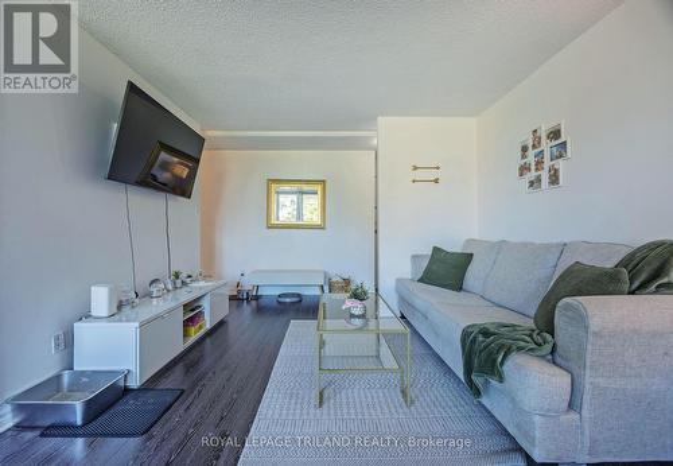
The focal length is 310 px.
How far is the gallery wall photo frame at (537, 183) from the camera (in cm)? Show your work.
Edge pixels: (526, 182), (545, 182)
Physical size: about 17.3 cm
Apparent size = 545 - 526 = 19 px
Depth = focal length * physical size / apparent size = 310 * 17.3 / 19 = 282.3 cm
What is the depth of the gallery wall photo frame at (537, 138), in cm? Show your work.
Edge pixels: (537, 127), (537, 149)
Physical size: about 19.3 cm
Apparent size = 149 - 127 = 22 px
Depth = focal length * physical size / apparent size = 310 * 19.3 / 22 = 272.0 cm
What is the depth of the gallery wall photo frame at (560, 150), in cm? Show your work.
Edge pixels: (562, 140), (562, 160)
Physical size: about 15.6 cm
Apparent size = 160 - 140 = 20 px
Depth = focal length * physical size / apparent size = 310 * 15.6 / 20 = 241.8 cm
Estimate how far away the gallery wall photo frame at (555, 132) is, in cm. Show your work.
Edge pixels: (563, 122), (546, 144)
Physical size: about 21.5 cm
Apparent size = sqrt((563 - 546)^2 + (144 - 122)^2) = 28 px
Depth = focal length * physical size / apparent size = 310 * 21.5 / 28 = 238.0 cm
